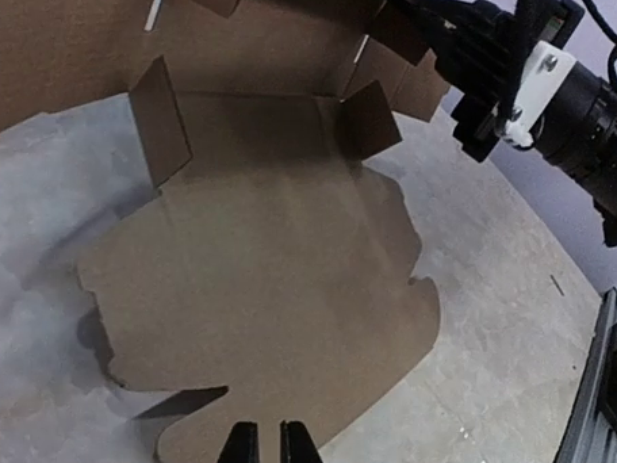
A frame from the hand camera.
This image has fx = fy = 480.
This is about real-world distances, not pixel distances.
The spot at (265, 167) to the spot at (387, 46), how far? 11.9 centimetres
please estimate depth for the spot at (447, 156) 57.0 centimetres
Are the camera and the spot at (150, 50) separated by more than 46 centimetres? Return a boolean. false
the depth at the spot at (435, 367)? 31.7 centimetres
